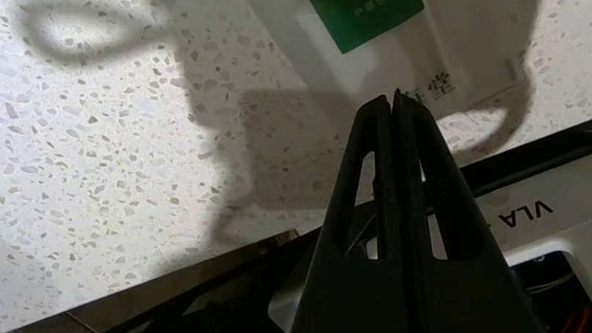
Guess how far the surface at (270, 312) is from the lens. around 14.2in
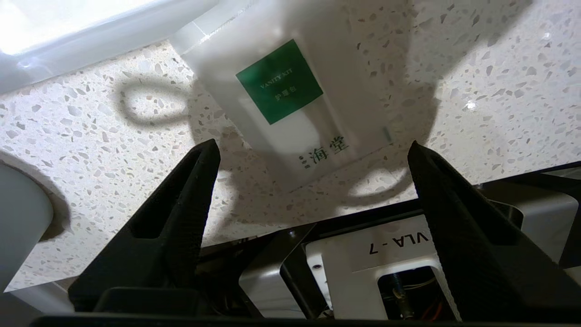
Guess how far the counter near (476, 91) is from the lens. around 5.6in
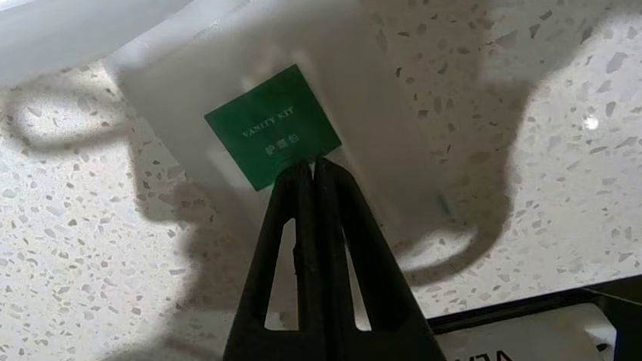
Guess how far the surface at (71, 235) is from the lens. around 6.2in
